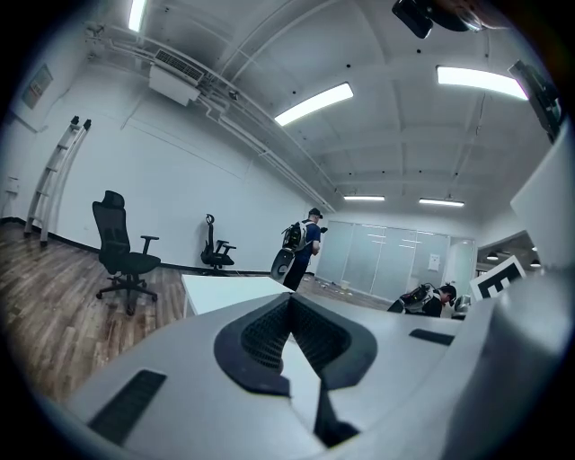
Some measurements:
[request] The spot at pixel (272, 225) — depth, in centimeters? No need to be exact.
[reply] It's 361 cm away.
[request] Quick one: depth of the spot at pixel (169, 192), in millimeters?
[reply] It's about 1832 mm away.
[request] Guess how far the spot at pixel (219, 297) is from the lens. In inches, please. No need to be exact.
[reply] It's about 19 in away.
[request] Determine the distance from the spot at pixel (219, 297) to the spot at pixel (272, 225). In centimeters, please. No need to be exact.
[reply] Close to 315 cm.
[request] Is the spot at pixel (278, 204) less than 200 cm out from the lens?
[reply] nope
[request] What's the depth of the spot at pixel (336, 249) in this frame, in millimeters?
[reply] The camera is 4907 mm from the spot at pixel (336, 249).
